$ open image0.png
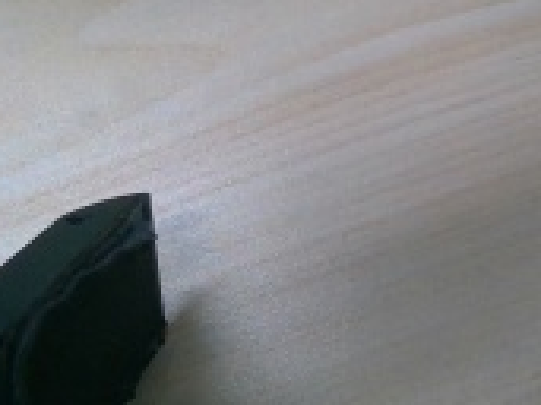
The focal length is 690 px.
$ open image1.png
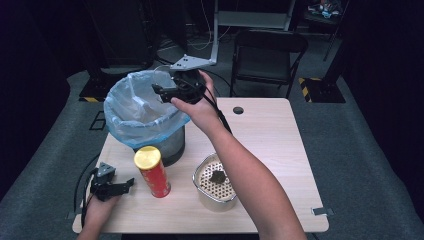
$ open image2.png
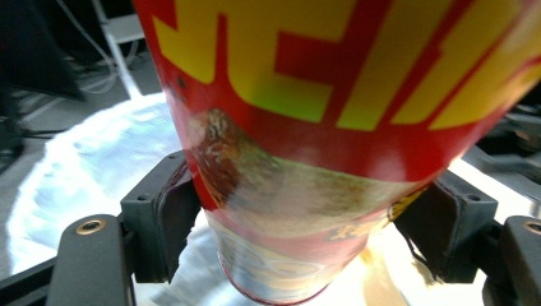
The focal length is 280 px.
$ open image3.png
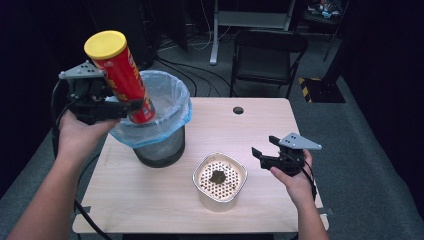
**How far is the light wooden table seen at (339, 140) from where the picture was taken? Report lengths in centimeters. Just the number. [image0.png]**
13.1

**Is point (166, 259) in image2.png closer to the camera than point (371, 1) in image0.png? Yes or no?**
Yes.

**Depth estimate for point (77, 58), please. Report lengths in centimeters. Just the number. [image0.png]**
14.8

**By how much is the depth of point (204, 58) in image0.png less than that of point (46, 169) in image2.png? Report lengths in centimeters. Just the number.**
9.8

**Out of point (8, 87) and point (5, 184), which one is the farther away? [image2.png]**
point (8, 87)

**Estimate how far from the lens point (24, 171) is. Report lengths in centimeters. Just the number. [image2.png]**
142.1

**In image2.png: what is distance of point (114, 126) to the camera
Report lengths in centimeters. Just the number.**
28.8

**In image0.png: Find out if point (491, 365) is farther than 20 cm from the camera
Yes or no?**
No.

